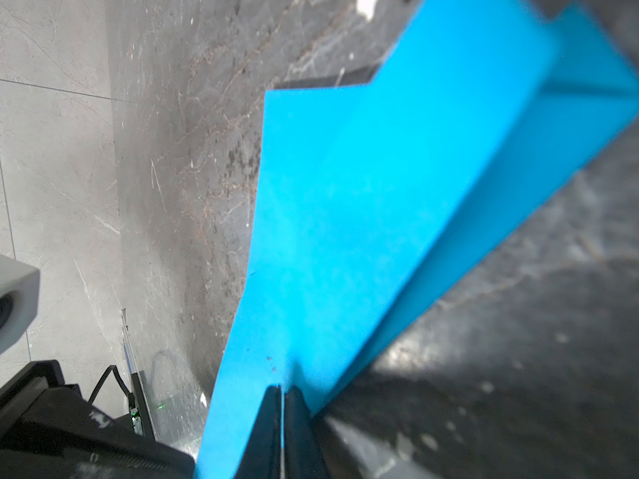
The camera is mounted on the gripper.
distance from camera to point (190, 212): 16.6 centimeters
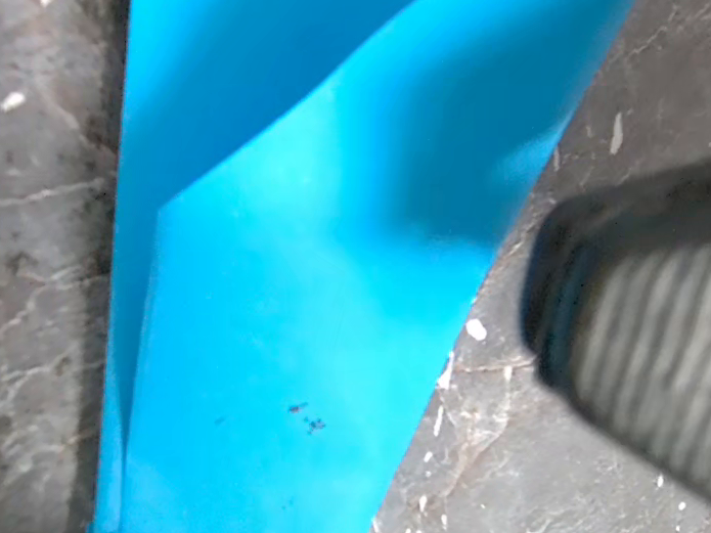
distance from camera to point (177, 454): 8.2 centimeters
